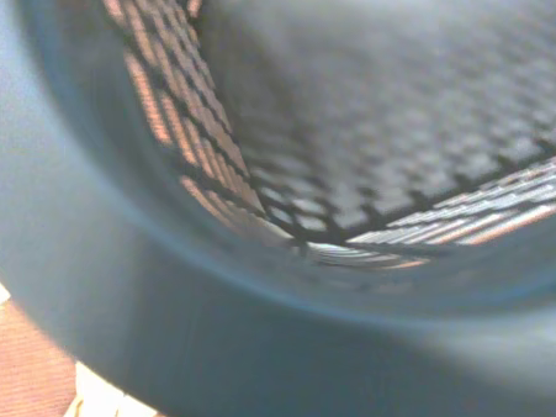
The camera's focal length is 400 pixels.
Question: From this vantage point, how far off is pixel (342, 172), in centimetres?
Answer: 30.7 cm

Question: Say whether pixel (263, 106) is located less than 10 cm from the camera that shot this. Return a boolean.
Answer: false

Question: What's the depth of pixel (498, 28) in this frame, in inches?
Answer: 12.9 in

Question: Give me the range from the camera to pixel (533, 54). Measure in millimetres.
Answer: 322 mm

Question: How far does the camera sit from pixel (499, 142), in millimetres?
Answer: 309 mm

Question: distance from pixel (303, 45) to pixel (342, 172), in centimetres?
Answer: 11.0 cm

